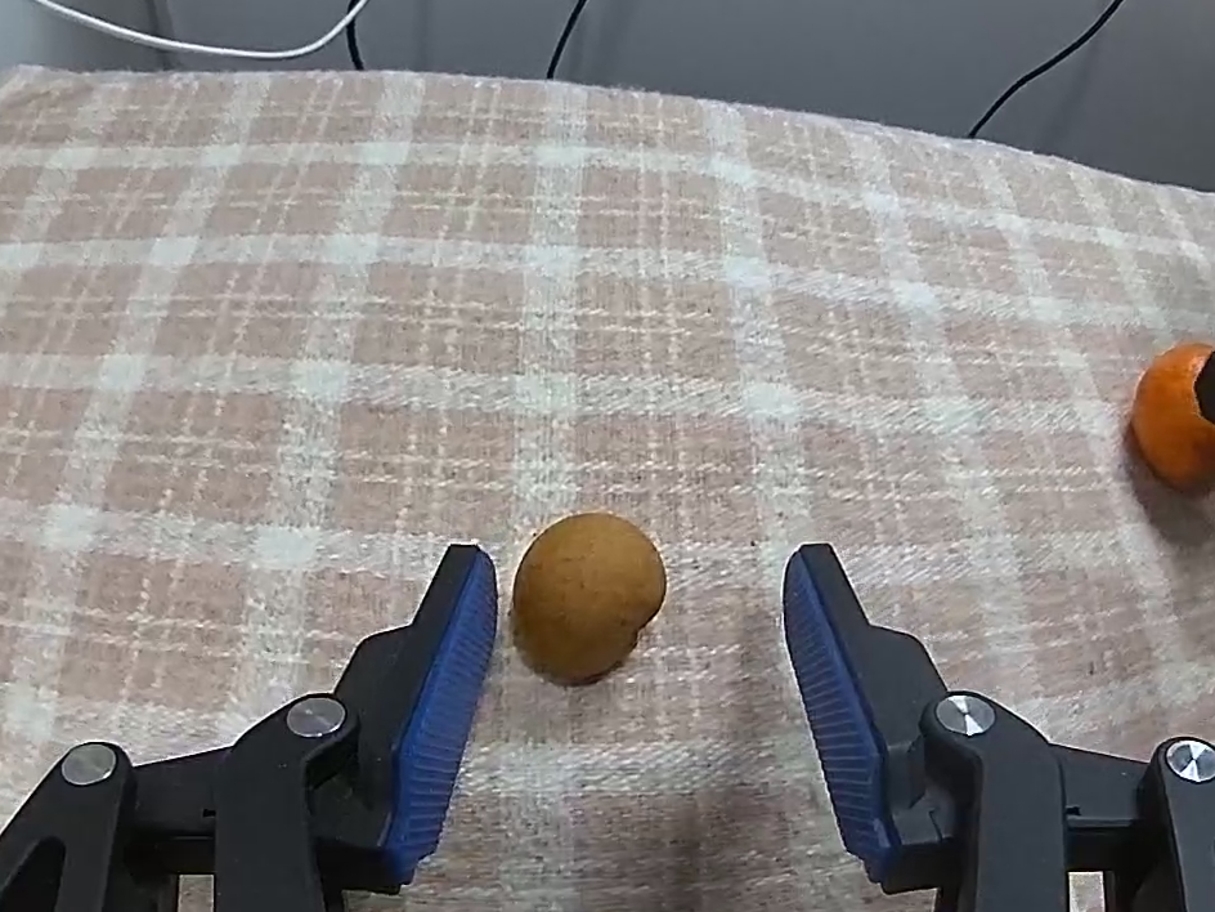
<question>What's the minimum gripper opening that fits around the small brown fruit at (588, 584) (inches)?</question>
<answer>0.9 inches.</answer>
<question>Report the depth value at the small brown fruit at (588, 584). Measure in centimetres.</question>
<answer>12.1 centimetres.</answer>
